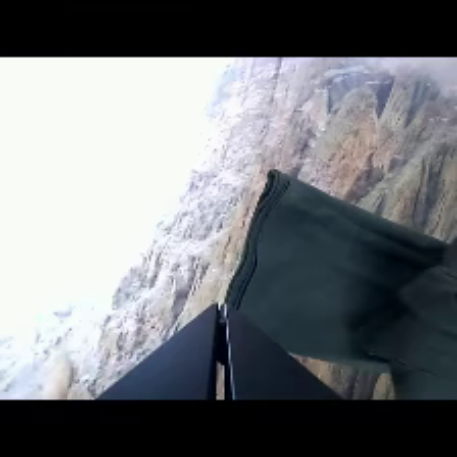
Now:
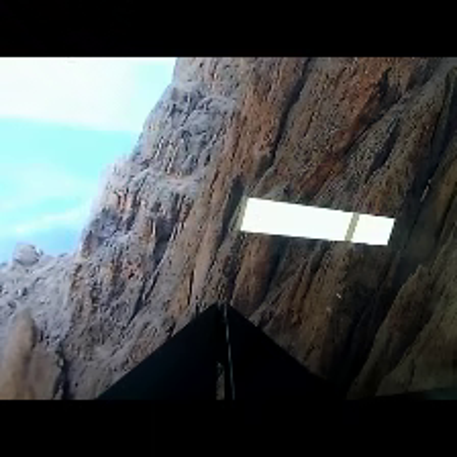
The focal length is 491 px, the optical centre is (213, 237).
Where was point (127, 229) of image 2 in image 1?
[150, 286]
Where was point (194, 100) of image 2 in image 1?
[209, 179]
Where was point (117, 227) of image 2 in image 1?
[142, 284]
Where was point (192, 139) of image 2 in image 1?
[207, 210]
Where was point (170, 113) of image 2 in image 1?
[188, 189]
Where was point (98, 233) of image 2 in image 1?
[126, 289]
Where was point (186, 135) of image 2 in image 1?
[202, 207]
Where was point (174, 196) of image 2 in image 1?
[191, 258]
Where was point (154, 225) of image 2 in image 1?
[174, 282]
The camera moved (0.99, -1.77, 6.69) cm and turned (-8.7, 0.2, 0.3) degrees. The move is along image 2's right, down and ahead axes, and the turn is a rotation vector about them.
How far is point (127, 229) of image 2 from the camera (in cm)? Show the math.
In image 1: (150, 286)
Lens distortion: small
Without the rotation = (150, 286) rotated by (8.7, -0.2, -0.3) degrees = (149, 212)
Shift in x = 149 - 127 = 22 px
Pixels from centre = 149 - 213 = -64 px
Depth = (focal length * move right - pixels from centre * move ahead) / shift = (491 * 0.99 - (-64) * 6.69) / 22 = (486.09 - (-428.16)) / 22 = 914.25 / 22 = 41.6 cm
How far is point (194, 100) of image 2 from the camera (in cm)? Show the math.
In image 1: (209, 179)
Lens distortion: small
Without the rotation = (209, 179) rotated by (8.7, -0.2, -0.3) degrees = (207, 101)
Shift in x = 207 - 194 = 13 px
Pixels from centre = 207 - 213 = -6 px
Depth = (focal length * move right - pixels from centre * move ahead) / shift = (491 * 0.99 - (-6) * 6.69) / 13 = (486.09 - (-40.14)) / 13 = 526.23 / 13 = 40.5 cm
